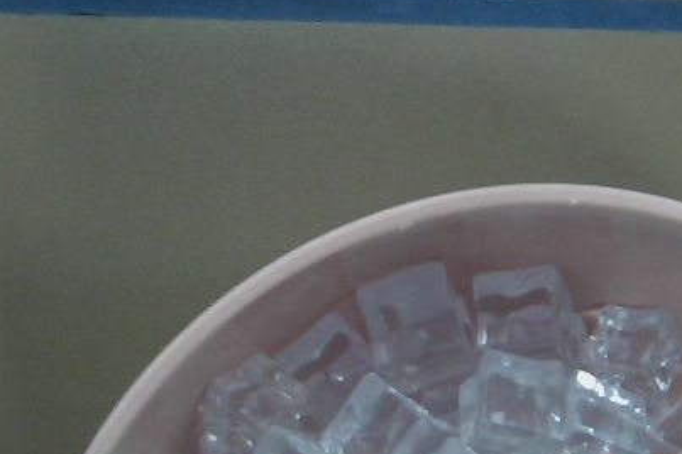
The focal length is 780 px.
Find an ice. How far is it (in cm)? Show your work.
Location: (249, 398)
Endpoints: (200, 445), (291, 379)
Size in pixels = sqrt((291 - 200)^2 + (445 - 379)^2) = 112 px
Real size ≈ 2.8 cm
Distance = focal length * real size / size in pixels = 780 * 2.8 / 112 = 19.5 cm
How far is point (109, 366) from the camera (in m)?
0.236
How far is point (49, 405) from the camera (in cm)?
23.5
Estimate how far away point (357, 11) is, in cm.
23.5
